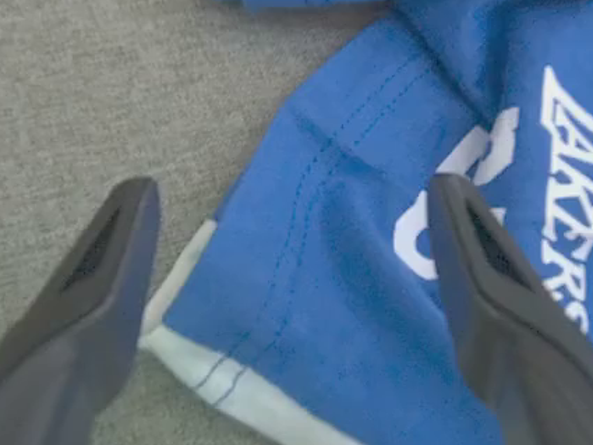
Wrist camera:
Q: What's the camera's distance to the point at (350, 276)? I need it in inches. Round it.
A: 6in
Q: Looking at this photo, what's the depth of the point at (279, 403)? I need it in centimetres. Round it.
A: 15cm
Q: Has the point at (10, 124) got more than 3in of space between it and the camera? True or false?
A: true
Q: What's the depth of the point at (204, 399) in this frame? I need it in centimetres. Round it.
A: 15cm
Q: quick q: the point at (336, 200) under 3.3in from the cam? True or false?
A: false
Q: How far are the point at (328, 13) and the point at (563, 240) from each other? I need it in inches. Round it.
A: 3in
